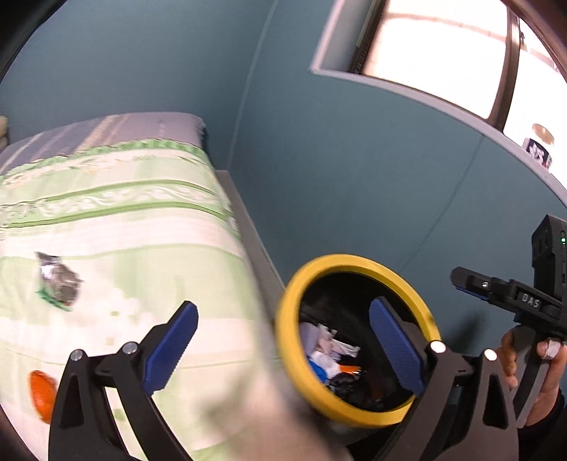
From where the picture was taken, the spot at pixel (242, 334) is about 9.0in away.
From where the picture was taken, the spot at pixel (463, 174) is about 11.6in away.
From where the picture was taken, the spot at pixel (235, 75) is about 45.2in away.
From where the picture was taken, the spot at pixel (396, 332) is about 3.2in away.
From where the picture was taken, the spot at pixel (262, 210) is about 44.0in away.
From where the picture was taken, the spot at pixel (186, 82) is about 41.2in away.
